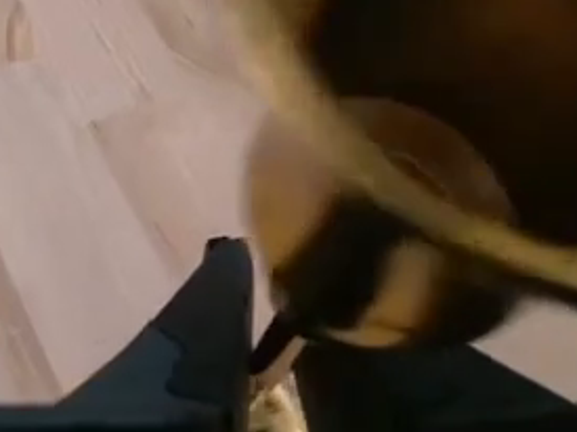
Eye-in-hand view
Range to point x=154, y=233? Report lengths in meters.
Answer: 0.233
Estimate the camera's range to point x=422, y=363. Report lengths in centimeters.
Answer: 6.9
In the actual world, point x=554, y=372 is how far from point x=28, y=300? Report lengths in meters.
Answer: 0.191
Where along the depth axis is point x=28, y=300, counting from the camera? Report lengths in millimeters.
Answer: 208
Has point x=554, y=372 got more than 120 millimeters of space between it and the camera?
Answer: yes
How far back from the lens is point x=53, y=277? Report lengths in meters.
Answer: 0.214
